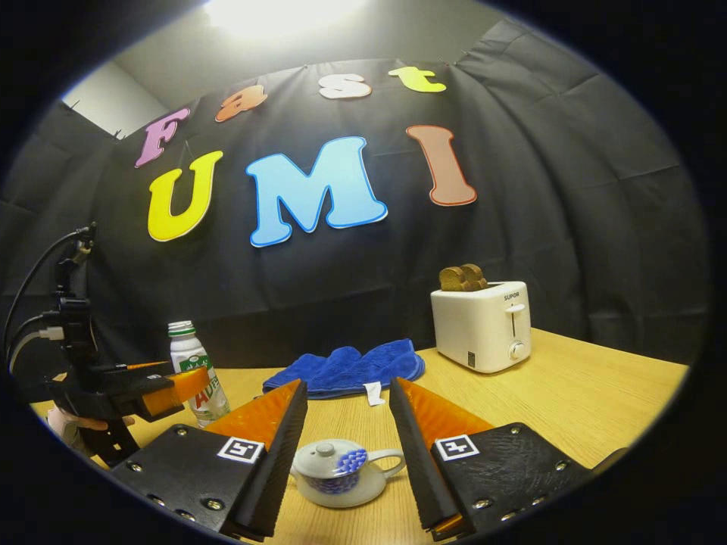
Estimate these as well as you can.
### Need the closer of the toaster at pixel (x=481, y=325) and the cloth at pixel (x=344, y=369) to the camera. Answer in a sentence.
Pretty sure it's the toaster.

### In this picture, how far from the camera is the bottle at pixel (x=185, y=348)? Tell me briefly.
Estimated at 0.228m.

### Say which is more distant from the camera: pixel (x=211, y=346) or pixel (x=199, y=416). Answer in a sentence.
Pixel (x=211, y=346) sits farther back.

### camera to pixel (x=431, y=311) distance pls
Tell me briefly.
Depth: 0.609m.

